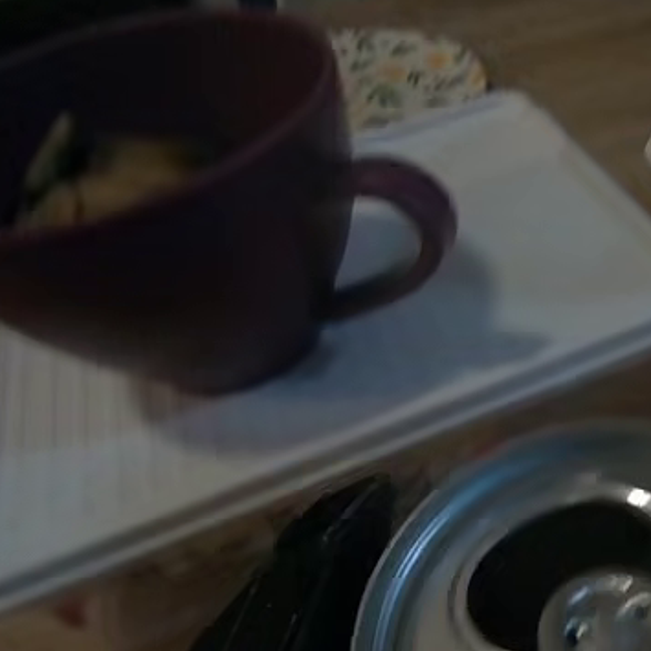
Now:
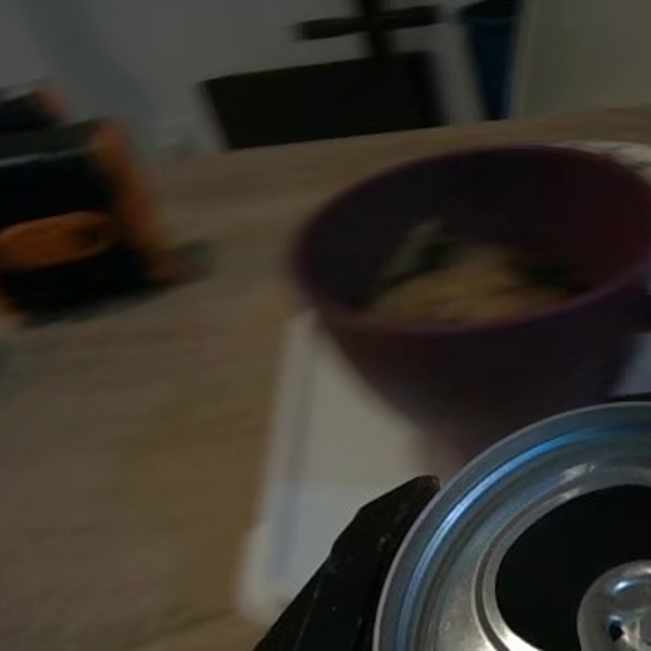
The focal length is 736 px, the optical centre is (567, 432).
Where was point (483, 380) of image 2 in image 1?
[128, 286]
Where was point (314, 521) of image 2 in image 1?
[8, 494]
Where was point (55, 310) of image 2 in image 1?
out of view
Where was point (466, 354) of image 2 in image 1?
[87, 256]
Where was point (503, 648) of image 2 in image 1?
moved
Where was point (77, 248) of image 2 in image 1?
out of view
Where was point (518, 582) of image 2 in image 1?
on the gripper
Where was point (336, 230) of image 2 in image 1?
out of view
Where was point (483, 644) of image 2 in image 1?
moved
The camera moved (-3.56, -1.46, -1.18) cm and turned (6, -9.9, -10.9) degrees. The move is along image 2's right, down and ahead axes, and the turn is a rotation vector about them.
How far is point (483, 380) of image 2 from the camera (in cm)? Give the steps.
Same point in image 1: (128, 286)
Lens distortion: too large to triangulate
Estimated depth ≈ 17.0 cm
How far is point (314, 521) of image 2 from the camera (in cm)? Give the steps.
Same point in image 1: (8, 494)
Lens distortion: too large to triangulate
Estimated depth ≈ 21.5 cm
